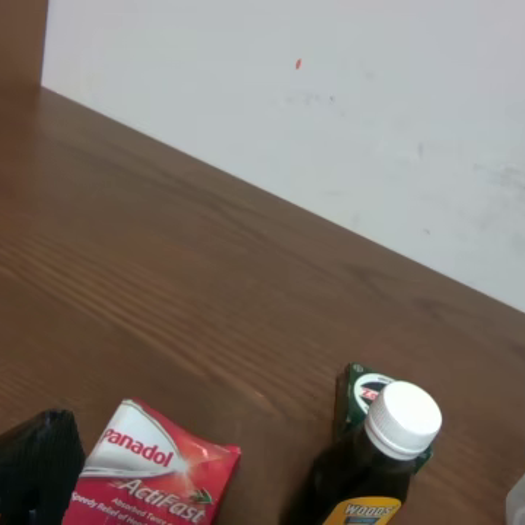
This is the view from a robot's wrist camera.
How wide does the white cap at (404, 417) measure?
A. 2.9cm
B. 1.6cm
A. 2.9cm
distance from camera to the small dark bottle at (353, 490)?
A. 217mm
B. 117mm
A. 217mm
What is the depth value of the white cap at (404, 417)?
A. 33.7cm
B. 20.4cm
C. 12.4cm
B. 20.4cm
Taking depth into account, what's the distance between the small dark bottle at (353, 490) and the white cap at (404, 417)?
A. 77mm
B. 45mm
B. 45mm
